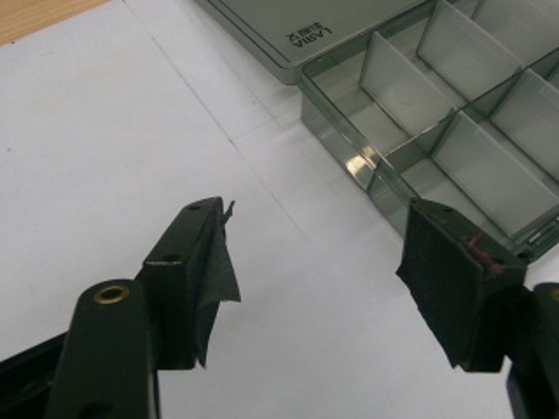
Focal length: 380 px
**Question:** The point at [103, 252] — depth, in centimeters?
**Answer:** 19.5 cm, roughly.

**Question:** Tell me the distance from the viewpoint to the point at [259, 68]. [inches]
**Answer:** It's 9.7 in away.

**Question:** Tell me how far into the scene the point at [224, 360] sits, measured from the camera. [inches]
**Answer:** The depth is 6.8 in.

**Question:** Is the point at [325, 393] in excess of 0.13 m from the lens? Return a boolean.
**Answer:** true

